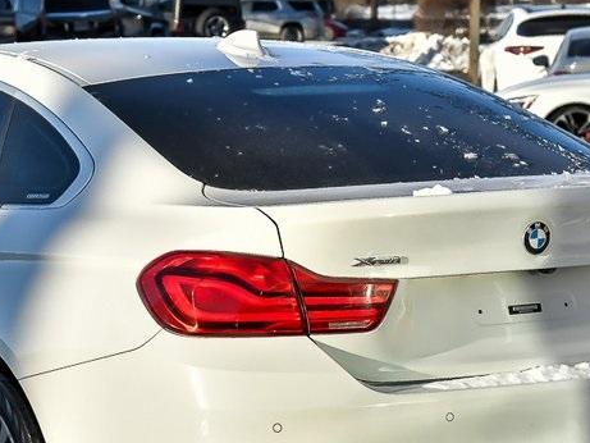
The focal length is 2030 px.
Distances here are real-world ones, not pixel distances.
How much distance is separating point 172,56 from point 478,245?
1.42 metres

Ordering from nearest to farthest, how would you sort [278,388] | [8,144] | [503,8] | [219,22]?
[278,388] → [8,144] → [219,22] → [503,8]

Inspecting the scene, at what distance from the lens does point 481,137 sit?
17.5ft

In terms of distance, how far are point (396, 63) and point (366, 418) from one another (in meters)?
1.87

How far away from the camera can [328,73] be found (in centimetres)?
566

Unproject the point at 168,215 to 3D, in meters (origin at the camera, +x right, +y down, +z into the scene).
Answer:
(-0.29, -0.01, 4.58)

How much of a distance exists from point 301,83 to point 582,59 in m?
20.0

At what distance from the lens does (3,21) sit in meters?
38.8

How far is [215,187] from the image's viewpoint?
4.75 m

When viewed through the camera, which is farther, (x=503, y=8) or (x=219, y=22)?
(x=503, y=8)

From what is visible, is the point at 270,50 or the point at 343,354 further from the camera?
the point at 270,50

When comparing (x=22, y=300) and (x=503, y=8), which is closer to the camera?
(x=22, y=300)

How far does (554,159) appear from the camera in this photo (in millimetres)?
5310

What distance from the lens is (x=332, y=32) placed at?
203ft

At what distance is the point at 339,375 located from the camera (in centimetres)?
441

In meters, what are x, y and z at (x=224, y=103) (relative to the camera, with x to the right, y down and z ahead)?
(-0.18, -0.31, 5.26)

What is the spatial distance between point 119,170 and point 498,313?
962 mm

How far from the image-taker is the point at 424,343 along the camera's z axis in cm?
451

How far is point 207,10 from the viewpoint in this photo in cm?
4892

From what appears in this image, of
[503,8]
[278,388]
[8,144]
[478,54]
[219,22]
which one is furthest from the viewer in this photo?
[503,8]

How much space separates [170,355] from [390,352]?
0.49 meters

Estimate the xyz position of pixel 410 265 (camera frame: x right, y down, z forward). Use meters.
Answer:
(0.25, 0.10, 4.48)

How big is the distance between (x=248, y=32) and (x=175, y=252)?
4.89ft
